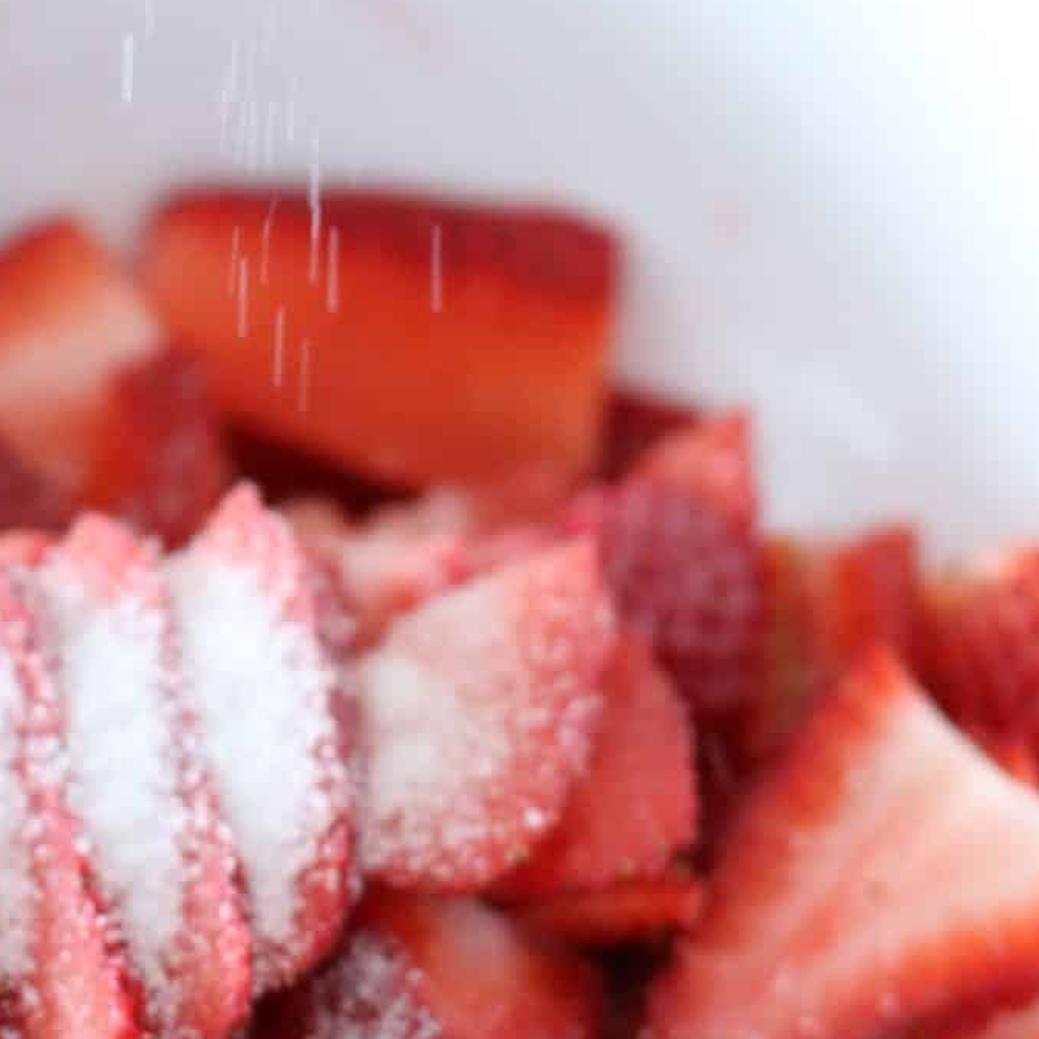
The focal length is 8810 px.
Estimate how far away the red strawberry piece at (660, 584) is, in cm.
68.5
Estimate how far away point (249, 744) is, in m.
0.646
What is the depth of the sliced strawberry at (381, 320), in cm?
71.5
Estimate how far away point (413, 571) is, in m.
0.680
